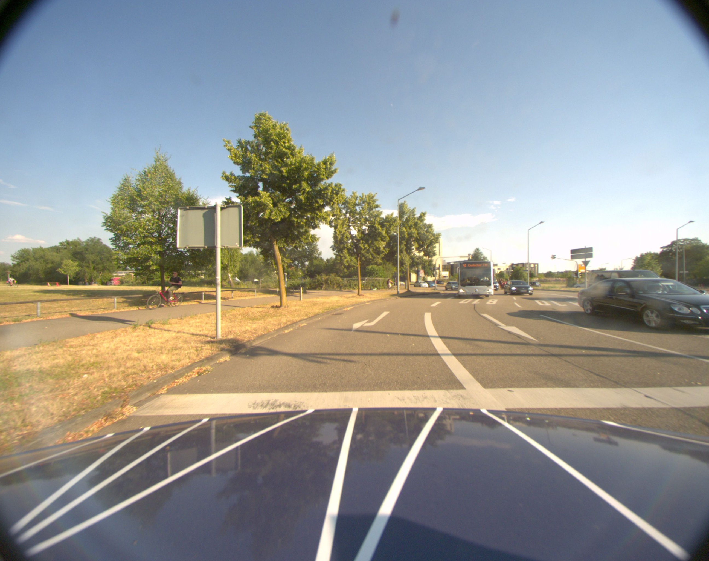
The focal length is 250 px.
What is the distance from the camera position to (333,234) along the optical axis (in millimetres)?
18945

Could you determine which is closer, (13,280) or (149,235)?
(149,235)

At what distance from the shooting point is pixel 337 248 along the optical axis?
2208 centimetres

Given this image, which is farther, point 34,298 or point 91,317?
point 34,298

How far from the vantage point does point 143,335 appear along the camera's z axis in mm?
7304

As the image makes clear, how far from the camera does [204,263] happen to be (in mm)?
15993

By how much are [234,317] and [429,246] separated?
2426cm

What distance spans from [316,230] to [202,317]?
6628mm

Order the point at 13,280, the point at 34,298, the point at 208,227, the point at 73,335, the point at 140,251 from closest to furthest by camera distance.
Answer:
the point at 208,227 < the point at 73,335 < the point at 140,251 < the point at 34,298 < the point at 13,280

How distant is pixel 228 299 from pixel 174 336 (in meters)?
10.9

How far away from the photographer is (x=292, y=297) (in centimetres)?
2129

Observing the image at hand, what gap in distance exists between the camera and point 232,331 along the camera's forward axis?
777cm

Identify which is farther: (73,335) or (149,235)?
(149,235)

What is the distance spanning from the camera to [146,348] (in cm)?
602

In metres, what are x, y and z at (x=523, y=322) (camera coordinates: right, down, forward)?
(5.97, 1.40, 8.88)

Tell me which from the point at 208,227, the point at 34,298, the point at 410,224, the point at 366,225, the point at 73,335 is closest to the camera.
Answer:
the point at 208,227

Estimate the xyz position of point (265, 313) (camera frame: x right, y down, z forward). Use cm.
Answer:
(-420, 140, 1156)

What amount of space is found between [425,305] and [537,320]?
19.9ft

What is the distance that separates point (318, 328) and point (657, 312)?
32.9 feet

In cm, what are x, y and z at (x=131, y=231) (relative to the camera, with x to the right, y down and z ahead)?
(-1177, -274, 1309)

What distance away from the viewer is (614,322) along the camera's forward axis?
8.58 meters

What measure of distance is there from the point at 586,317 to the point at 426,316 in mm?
6072

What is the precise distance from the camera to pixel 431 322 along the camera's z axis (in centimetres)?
924
